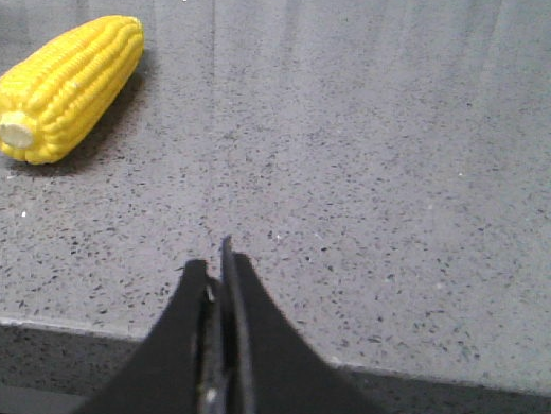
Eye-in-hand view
For the corn, the width is 48 millimetres.
The scene depth at the corn is 261 millimetres.
